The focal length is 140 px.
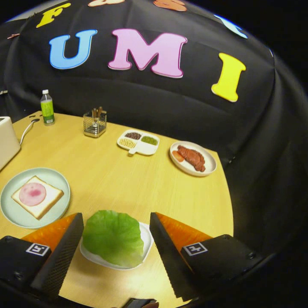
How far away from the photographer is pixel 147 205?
33.7 cm

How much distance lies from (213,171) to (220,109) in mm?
370

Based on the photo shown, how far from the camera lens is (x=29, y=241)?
5.0 centimetres

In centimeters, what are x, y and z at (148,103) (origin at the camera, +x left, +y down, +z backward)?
(1.5, -27.8, -63.7)

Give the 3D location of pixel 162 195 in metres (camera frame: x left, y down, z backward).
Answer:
(-0.029, 0.131, -0.374)

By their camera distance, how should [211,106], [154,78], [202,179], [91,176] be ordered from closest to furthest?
[91,176] → [202,179] → [154,78] → [211,106]

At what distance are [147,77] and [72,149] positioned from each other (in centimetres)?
48.9

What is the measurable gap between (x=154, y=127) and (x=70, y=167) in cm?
47.3

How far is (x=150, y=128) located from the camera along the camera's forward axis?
0.721 meters

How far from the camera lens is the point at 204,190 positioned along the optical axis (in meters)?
0.421

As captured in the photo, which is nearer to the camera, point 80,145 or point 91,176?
point 91,176

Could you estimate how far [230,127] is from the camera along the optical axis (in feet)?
2.170

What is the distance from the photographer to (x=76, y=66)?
513 mm

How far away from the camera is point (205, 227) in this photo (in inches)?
12.08

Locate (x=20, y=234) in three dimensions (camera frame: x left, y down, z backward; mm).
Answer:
(283, 213, -150)

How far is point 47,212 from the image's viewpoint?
22.3cm

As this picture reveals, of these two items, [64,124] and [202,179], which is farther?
[64,124]

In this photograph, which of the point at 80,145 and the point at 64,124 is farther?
the point at 64,124

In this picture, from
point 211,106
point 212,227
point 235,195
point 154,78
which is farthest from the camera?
point 235,195

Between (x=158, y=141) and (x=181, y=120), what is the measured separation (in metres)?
0.202

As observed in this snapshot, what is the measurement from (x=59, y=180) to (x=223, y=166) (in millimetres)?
880

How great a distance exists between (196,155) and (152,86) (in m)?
0.397

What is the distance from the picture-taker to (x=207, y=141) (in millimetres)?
731
